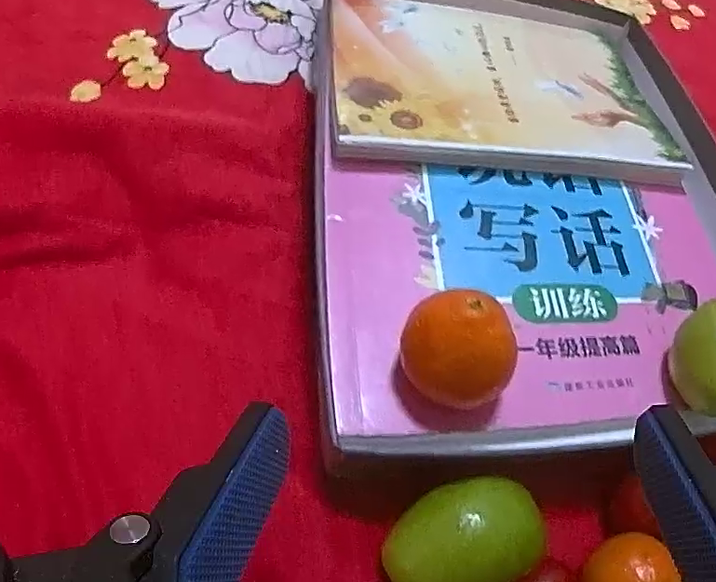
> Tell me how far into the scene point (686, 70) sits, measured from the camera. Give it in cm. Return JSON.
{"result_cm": 35.9}
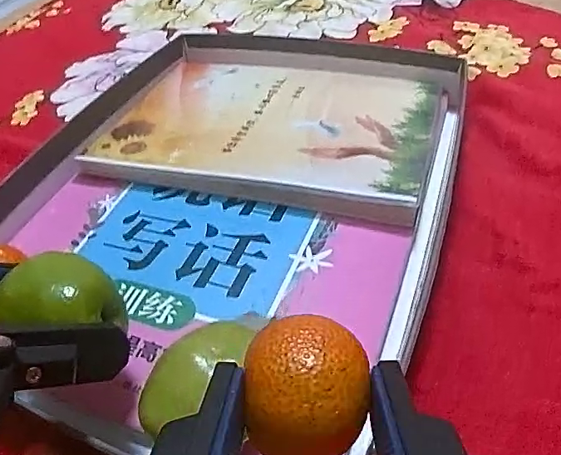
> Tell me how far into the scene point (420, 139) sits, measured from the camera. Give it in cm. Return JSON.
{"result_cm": 28.4}
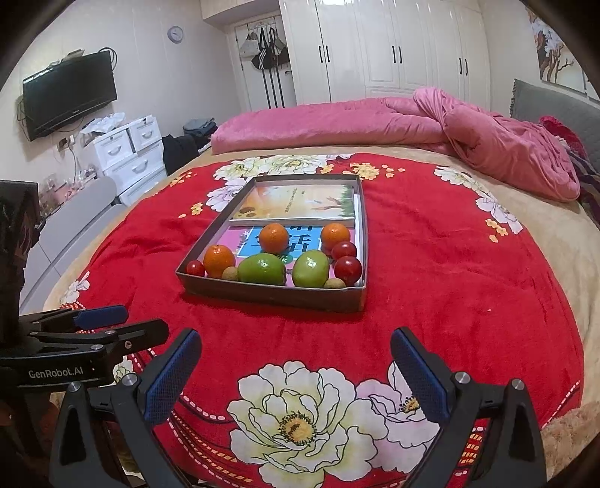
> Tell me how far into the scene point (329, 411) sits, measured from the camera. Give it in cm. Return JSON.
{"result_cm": 15.8}
